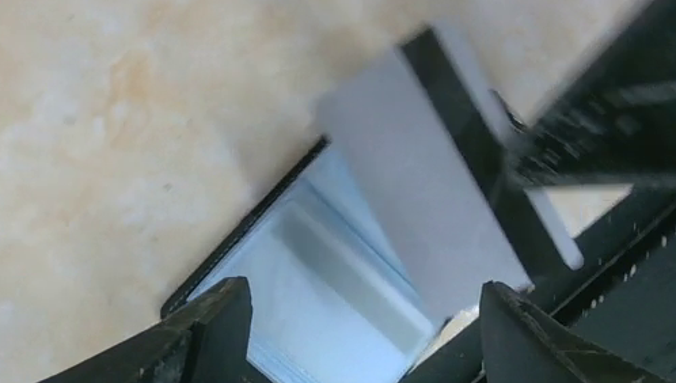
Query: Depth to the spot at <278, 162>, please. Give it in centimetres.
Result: I'd say 26.0 centimetres.
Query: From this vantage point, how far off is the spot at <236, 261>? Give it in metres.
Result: 0.246 metres from the camera.
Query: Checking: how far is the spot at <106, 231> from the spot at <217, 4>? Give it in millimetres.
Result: My estimate is 106 millimetres.
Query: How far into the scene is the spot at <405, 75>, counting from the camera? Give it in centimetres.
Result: Somewhere near 17.9 centimetres.
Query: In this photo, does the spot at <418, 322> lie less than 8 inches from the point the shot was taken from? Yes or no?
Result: No
